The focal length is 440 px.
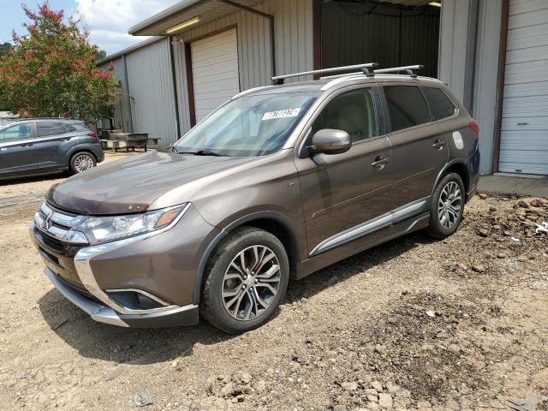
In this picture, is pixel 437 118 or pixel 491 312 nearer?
pixel 491 312

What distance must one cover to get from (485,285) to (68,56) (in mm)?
18774

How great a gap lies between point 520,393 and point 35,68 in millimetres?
20208

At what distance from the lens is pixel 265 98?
4.31m

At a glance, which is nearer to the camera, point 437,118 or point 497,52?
point 437,118

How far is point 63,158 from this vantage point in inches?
436

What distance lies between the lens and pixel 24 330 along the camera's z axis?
138 inches

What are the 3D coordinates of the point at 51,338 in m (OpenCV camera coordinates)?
(-1.68, 1.01, 3.37)

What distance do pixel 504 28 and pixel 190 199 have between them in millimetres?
6988

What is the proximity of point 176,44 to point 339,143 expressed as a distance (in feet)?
46.1

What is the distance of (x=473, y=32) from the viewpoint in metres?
7.82

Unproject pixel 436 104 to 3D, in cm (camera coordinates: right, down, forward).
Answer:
(182, -113, 498)

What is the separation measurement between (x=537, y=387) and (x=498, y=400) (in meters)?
0.28

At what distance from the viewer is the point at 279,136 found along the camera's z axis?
143 inches

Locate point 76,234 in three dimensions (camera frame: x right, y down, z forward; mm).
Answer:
(-1285, 187, 2889)

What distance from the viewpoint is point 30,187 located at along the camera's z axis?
999 cm

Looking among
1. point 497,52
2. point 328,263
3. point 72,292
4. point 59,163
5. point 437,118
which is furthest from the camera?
point 59,163

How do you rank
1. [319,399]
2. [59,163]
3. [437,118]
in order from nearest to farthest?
[319,399], [437,118], [59,163]

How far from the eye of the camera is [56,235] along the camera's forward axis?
3016 millimetres

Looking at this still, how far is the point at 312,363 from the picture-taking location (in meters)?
2.90

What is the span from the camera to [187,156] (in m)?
3.88

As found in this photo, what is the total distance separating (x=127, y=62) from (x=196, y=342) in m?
20.5

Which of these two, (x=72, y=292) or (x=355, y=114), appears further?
(x=355, y=114)
